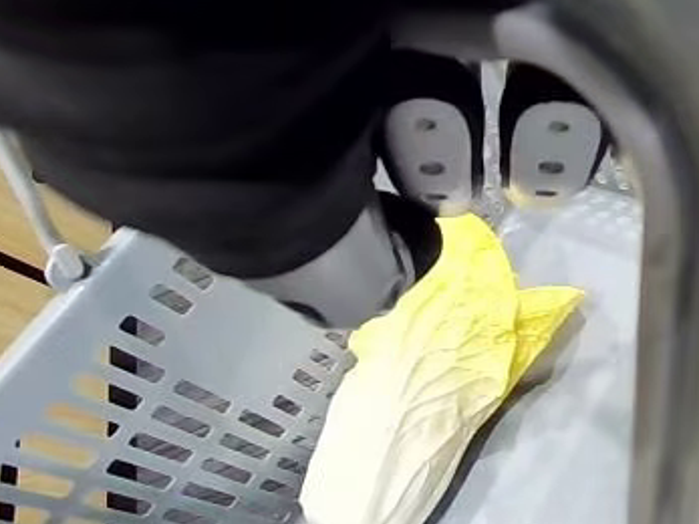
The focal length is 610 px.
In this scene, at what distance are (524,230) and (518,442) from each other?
5.07 inches

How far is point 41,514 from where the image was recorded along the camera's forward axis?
28.9 cm

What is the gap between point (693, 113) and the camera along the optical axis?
5.7cm

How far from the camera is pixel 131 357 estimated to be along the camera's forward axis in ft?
0.955

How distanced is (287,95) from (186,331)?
0.246 metres

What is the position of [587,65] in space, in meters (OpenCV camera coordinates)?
(0.025, -0.021, 0.061)

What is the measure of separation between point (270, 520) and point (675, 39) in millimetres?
351

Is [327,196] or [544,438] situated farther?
[544,438]

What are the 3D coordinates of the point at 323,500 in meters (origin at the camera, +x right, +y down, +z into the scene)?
(-0.011, 0.116, 0.309)

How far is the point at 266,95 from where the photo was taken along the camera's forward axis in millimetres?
64

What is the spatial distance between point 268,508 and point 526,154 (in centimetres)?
30.9

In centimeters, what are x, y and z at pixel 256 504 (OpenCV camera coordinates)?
(-4.8, 13.0, 34.7)

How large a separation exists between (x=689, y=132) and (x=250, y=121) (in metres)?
0.046

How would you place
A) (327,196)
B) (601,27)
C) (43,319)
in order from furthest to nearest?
(43,319), (327,196), (601,27)

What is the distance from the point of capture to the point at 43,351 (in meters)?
0.269

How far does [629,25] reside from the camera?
5.5 centimetres

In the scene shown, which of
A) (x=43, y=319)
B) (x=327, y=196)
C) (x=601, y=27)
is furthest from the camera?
(x=43, y=319)

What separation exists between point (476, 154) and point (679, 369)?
44 millimetres

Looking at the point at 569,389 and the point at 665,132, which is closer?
the point at 665,132

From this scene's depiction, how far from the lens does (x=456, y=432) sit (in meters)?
0.298

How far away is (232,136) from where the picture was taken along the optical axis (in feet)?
0.219

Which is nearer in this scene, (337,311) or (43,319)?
(337,311)

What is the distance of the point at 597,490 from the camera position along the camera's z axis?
0.914 feet
